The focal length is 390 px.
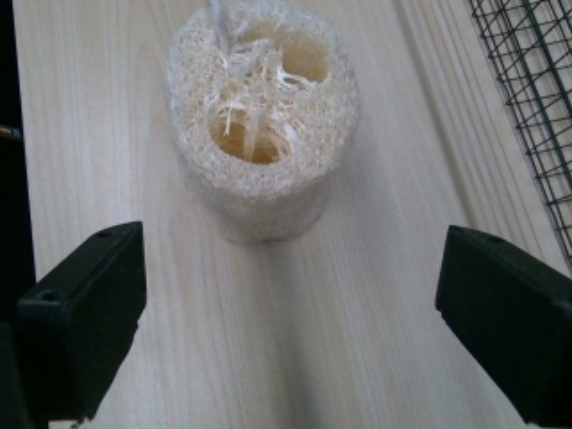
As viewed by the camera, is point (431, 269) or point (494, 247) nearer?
point (494, 247)

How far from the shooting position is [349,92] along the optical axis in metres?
0.119

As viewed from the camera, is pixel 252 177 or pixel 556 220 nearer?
pixel 252 177

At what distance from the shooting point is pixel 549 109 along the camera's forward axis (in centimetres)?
20.7

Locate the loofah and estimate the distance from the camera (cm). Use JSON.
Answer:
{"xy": [260, 117], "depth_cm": 11.3}

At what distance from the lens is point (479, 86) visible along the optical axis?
20.8cm

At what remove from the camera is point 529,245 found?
191mm

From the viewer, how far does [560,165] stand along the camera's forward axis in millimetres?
200

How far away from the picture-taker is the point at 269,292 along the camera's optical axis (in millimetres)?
179

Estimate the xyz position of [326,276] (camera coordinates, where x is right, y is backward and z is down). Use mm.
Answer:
(18, -182, 29)

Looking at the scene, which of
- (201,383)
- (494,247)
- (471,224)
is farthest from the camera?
(471,224)

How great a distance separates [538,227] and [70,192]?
226mm

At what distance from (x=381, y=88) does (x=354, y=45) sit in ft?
0.092

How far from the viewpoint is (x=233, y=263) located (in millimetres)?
181

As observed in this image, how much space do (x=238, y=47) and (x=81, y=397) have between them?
0.318ft

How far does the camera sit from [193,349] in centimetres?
17.1

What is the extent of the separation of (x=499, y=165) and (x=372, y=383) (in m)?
0.121

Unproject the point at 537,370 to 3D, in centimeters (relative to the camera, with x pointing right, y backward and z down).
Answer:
(4.4, -7.1, 2.7)
